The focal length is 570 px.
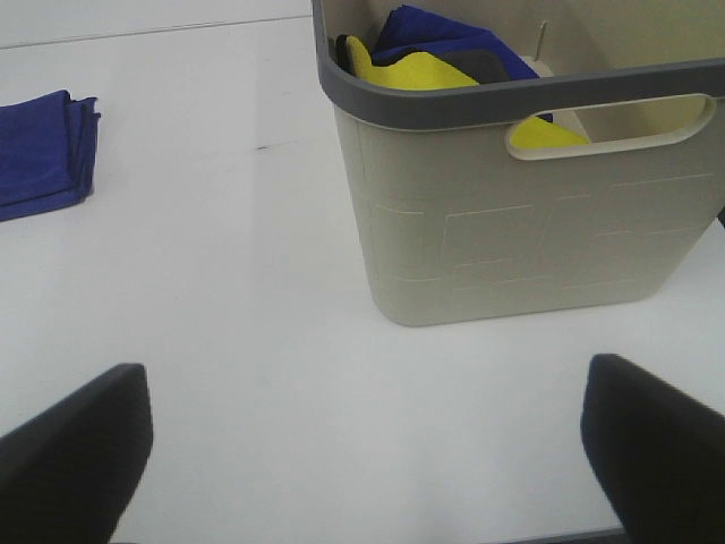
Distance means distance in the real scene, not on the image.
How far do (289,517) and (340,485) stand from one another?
0.113 feet

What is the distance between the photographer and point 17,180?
0.487 metres

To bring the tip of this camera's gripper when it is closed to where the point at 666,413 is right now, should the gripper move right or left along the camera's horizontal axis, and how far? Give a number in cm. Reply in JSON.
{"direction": "right", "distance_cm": 4.9}

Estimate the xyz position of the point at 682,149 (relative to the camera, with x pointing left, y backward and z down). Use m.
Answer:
(-0.157, -0.281, -0.051)

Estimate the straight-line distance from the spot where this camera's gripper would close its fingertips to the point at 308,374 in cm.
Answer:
28.4

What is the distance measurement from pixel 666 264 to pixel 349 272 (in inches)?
8.84

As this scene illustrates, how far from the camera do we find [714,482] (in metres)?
0.081

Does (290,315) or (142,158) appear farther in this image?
(142,158)

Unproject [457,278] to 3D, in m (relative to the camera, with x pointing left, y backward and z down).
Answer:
(-0.060, -0.361, 0.016)

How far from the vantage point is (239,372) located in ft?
1.312

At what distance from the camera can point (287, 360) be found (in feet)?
1.327

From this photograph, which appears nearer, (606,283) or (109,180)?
(606,283)

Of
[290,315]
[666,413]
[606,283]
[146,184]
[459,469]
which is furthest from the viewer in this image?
[146,184]

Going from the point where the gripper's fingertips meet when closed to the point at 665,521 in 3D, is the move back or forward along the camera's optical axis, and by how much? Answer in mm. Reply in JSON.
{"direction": "back", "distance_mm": 27}

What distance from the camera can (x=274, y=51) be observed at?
2.181 ft

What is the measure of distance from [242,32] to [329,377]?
0.480 m

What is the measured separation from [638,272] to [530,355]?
3.56 inches

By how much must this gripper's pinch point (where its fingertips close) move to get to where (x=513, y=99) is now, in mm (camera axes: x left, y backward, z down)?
(-64, -121, -96)

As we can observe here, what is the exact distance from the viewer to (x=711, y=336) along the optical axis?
1.330 feet

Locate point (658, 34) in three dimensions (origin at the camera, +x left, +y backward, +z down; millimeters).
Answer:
(-212, -410, -156)

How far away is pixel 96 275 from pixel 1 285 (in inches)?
2.94

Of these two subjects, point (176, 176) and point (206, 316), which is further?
point (176, 176)

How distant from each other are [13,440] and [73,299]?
1.309 feet

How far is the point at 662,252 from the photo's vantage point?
362 millimetres

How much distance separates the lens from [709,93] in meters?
0.251

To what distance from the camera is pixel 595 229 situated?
332mm

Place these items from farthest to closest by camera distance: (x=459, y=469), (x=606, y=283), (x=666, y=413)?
(x=606, y=283) > (x=459, y=469) > (x=666, y=413)
